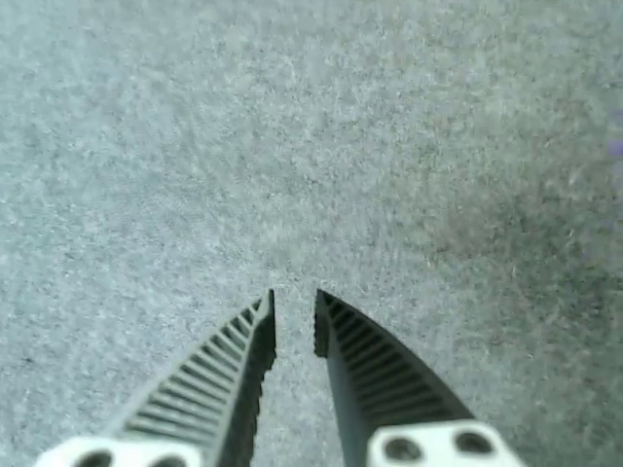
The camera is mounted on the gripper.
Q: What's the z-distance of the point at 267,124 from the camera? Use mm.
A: 311 mm.
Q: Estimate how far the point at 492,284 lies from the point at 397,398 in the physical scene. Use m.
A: 0.209 m.
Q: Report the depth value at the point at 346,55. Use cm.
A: 30.8 cm.
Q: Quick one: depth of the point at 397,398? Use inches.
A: 3.5 in.
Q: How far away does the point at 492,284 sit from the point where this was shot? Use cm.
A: 27.4 cm.
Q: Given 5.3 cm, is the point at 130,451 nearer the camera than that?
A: No.
